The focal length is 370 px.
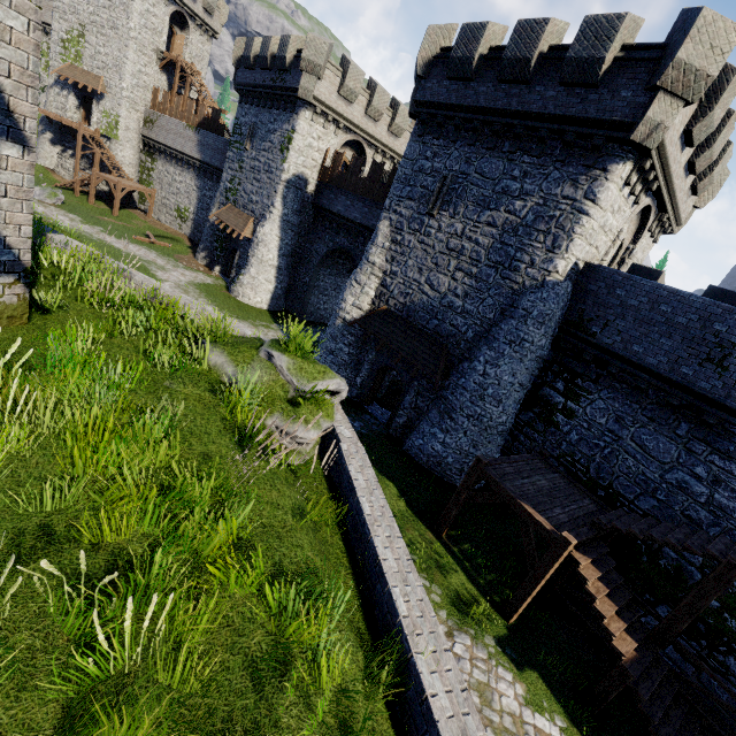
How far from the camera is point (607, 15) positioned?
11.4 meters

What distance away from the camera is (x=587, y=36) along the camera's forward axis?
11789mm

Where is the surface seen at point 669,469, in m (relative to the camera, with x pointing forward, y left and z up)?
(11.96, -9.81, -3.31)

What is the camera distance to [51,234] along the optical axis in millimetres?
11008

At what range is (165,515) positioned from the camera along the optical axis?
4246 millimetres

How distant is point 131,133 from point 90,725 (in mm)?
49204

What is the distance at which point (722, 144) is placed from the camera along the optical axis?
14227 millimetres

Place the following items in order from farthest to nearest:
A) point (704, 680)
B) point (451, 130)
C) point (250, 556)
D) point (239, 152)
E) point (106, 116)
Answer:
1. point (106, 116)
2. point (239, 152)
3. point (451, 130)
4. point (704, 680)
5. point (250, 556)

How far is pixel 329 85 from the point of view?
23531 mm

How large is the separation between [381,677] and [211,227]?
35316mm

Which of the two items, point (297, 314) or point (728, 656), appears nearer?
point (728, 656)

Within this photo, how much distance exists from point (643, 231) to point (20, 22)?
2074cm

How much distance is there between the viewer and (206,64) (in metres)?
42.4

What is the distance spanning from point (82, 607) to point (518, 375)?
13.9 m

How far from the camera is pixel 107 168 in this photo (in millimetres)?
38094

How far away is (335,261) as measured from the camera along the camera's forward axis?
28141mm

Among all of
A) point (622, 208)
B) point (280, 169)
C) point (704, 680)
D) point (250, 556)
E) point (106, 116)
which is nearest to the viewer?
point (250, 556)

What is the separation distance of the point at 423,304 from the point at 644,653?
1358 centimetres

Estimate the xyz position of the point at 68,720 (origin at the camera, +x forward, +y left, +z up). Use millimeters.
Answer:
(2545, 2072, -2438)

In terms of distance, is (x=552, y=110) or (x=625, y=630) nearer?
(x=625, y=630)

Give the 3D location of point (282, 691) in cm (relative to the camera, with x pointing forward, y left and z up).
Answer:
(317, 74, -279)

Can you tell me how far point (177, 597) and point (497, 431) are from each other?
13582mm

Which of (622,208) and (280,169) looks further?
(280,169)
